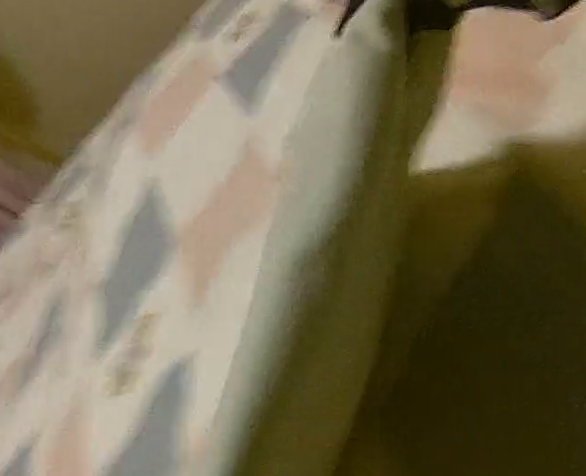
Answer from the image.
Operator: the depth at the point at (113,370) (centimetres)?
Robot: approx. 55.0 centimetres
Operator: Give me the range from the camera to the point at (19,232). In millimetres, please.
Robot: approx. 1366 millimetres
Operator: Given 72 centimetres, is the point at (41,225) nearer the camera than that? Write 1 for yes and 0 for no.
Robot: 0
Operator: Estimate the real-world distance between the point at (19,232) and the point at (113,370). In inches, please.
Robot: approx. 36.6 inches
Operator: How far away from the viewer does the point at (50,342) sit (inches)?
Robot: approx. 30.1 inches
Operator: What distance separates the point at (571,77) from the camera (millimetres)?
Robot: approx. 294 millimetres
